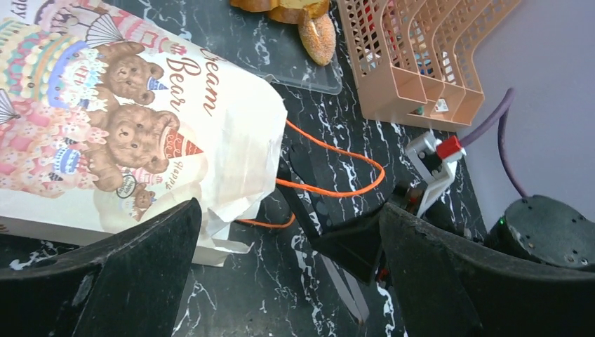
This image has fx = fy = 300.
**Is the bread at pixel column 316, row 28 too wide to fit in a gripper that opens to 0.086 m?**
No

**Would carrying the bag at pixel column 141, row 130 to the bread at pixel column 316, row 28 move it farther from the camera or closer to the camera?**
Farther

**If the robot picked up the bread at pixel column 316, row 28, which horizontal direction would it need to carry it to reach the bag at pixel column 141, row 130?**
Left

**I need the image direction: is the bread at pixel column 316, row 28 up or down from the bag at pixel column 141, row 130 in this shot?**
Up

